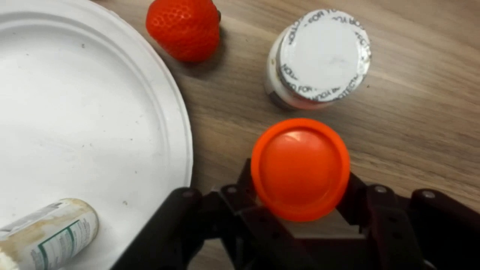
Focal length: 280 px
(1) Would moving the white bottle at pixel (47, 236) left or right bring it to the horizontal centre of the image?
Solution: right
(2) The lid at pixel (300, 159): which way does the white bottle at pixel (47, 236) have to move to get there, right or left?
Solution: right
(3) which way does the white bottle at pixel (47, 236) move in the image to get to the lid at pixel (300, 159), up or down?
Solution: up
